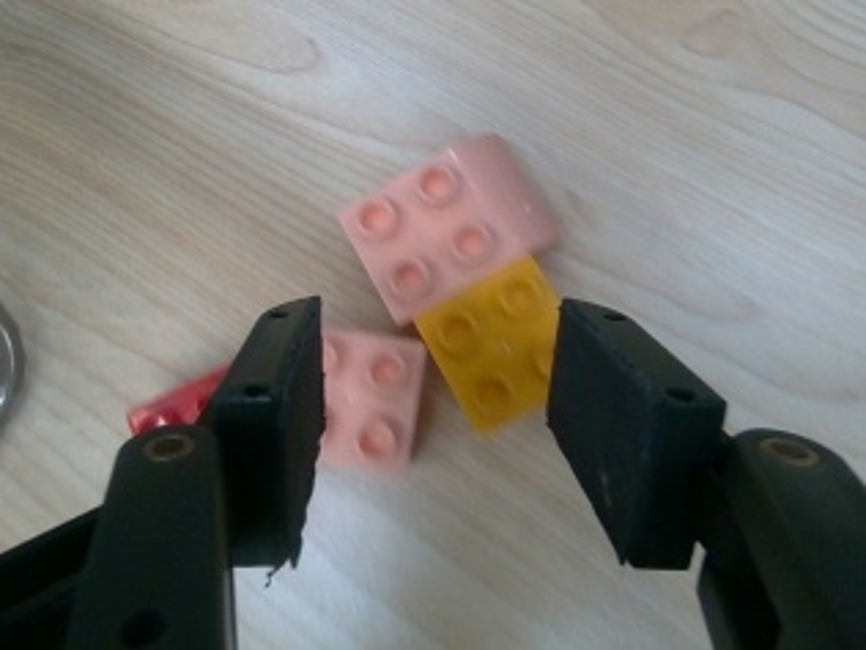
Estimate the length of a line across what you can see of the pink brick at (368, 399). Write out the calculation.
Real size ≈ 3.1 cm
Edges: (359, 468), (378, 335)
Size in the image = sqrt((378 - 359)^2 + (468 - 335)^2) = 134 px
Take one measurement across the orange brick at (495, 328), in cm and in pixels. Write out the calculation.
Real size ≈ 3.1 cm
Edges: (471, 285), (538, 405)
Size in the image = sqrt((538 - 471)^2 + (405 - 285)^2) = 137 px
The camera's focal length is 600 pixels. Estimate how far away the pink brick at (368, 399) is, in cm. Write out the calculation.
Distance from the camera = focal length * real size / size in the image = 600 * 3.1 / 134 = 13.9 cm
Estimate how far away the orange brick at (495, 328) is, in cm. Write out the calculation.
Distance from the camera = focal length * real size / size in the image = 600 * 3.1 / 137 = 13.6 cm
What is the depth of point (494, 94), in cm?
16.1
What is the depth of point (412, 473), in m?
0.16
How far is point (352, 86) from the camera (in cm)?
16.7
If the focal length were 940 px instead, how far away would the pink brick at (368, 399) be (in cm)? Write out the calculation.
Distance from the camera = focal length * real size / size in the image = 940 * 3.1 / 134 = 21.7 cm
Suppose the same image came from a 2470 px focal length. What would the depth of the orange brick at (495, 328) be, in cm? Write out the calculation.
Distance from the camera = focal length * real size / size in the image = 2470 * 3.1 / 137 = 55.9 cm
